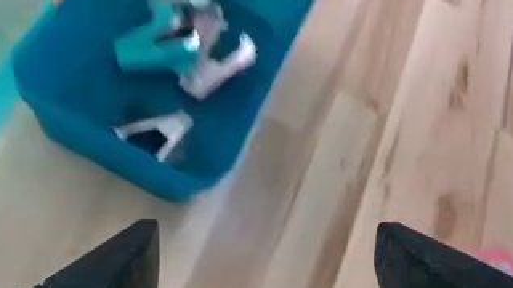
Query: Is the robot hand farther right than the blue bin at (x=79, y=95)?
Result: Yes
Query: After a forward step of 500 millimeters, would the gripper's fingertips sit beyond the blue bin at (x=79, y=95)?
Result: Yes
